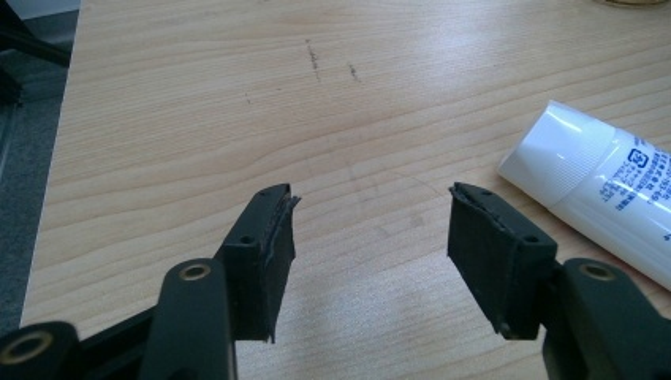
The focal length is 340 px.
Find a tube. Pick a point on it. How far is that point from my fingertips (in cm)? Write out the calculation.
Where the fingertips would meet: pixel (365, 213), depth: about 11.4 cm
Tube: pixel (595, 173), depth: about 12.1 cm
Ahead = object depth - fingertip depth = 12.1 - 11.4 = 0.7 cm
Right of the fingertips: about 8.3 cm
Down from the fingertips: about -1.3 cm
Straight-line distance = sqrt(ahead^2 + right^2 + down^2) = sqrt(0.7^2 + 8.3^2 + (-1.3)^2) = 8.4 cm
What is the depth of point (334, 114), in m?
0.19
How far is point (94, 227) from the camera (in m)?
0.16
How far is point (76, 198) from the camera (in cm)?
16.7
